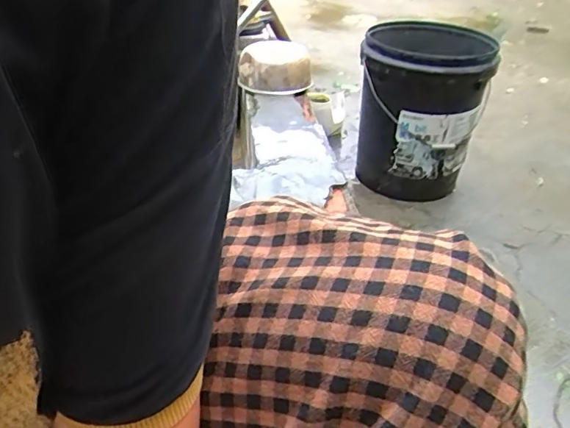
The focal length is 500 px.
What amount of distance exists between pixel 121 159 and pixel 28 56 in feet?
0.146

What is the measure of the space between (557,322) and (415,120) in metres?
0.521

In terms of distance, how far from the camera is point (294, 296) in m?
0.258

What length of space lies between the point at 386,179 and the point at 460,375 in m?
1.104

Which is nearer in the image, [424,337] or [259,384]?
[424,337]

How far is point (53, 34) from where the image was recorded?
149 mm

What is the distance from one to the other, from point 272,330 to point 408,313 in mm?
72

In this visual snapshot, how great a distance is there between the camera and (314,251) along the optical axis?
0.914 ft

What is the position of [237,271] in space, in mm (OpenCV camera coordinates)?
(-28, 34, 294)

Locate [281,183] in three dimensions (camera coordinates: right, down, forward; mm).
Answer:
(-5, -46, 755)

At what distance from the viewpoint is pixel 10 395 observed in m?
0.186

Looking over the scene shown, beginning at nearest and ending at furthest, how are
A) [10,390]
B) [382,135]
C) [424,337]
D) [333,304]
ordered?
[10,390]
[424,337]
[333,304]
[382,135]

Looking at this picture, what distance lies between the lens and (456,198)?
1.467m

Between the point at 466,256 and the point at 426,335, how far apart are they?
0.160ft

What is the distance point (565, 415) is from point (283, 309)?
2.378ft

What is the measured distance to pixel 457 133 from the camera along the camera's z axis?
3.911 ft

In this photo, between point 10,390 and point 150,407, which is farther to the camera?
point 150,407

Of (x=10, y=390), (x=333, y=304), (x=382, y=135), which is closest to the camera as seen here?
(x=10, y=390)

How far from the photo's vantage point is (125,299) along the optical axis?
21.0cm

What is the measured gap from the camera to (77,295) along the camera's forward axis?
196 mm

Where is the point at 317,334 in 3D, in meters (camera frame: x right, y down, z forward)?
(0.016, 0.058, 0.242)

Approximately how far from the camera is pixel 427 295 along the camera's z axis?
0.228 meters
